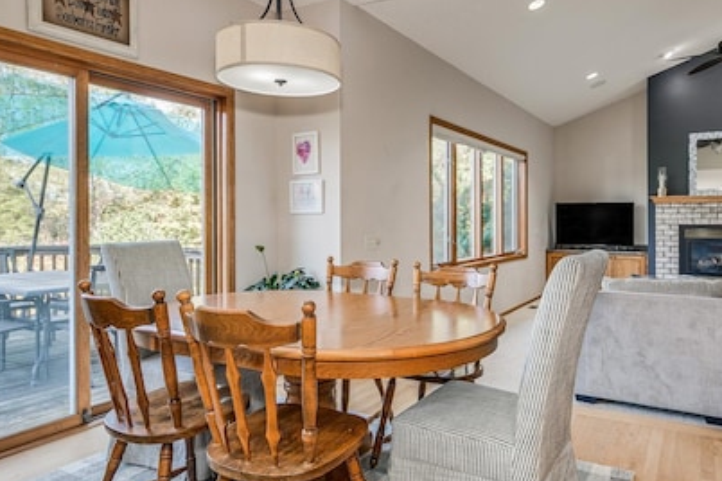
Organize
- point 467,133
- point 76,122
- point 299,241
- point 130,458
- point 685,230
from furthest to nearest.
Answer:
point 685,230 → point 467,133 → point 299,241 → point 76,122 → point 130,458

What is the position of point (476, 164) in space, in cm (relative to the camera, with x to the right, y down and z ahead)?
(138, -90, 601)

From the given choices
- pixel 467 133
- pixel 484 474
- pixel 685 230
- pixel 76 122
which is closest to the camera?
pixel 484 474

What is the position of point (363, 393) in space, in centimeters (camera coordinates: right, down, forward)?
(4, 103, 362)

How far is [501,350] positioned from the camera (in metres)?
4.57

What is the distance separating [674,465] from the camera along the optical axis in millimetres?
2326

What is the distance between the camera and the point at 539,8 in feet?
13.8

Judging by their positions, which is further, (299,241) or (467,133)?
(467,133)

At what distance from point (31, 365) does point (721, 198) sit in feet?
23.1

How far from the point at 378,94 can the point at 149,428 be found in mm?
2932

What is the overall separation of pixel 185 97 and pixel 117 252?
1.37 m

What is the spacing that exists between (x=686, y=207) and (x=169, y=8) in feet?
20.5

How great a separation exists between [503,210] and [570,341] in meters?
5.33

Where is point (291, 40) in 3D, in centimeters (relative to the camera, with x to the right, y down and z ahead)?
(-25, -78, 207)

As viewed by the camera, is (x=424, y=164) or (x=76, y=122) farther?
(x=424, y=164)

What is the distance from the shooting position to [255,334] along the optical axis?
58.2 inches

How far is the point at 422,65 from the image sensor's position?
462cm

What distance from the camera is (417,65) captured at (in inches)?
179

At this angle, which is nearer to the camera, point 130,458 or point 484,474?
point 484,474

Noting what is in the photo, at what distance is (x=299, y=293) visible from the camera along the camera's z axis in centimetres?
290

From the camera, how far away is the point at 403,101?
4.37 m

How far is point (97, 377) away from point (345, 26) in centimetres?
273

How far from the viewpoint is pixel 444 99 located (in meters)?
4.99
